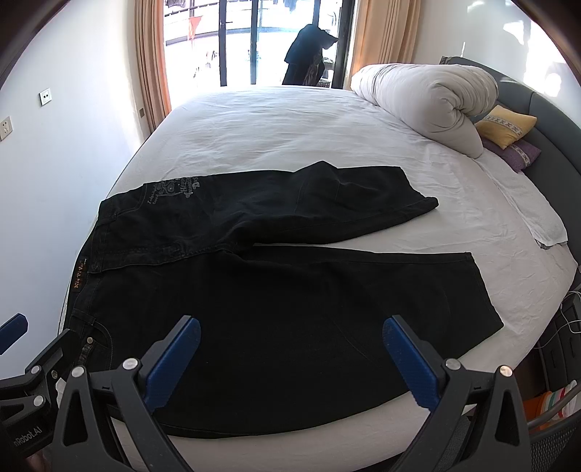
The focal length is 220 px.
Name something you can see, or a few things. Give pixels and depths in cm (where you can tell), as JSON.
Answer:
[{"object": "white towel", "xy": [537, 218]}, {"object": "rolled white duvet", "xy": [429, 98], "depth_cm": 69.3}, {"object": "yellow pillow", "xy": [505, 125]}, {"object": "white bed", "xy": [291, 127], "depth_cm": 72.5}]

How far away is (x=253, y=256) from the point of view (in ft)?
1.20

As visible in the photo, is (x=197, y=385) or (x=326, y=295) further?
(x=326, y=295)

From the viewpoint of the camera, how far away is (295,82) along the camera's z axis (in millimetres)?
1652

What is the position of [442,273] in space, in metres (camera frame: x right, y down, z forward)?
(0.309, 0.045, 0.370)

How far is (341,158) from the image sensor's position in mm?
608

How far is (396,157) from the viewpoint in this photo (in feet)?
2.18

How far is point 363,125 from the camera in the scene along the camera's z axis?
82.5 cm

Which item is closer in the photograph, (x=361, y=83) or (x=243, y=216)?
(x=243, y=216)

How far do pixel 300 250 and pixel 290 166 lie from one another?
0.28m

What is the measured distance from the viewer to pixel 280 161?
0.57 metres

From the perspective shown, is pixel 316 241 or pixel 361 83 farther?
pixel 361 83

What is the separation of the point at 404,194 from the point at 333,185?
201 mm

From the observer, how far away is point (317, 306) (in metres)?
0.32

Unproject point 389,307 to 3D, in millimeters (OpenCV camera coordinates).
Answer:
(159, 89, 321)

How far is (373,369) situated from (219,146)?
2.204 ft

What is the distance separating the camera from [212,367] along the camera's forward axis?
25.0 centimetres

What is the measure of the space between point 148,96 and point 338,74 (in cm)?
199.0
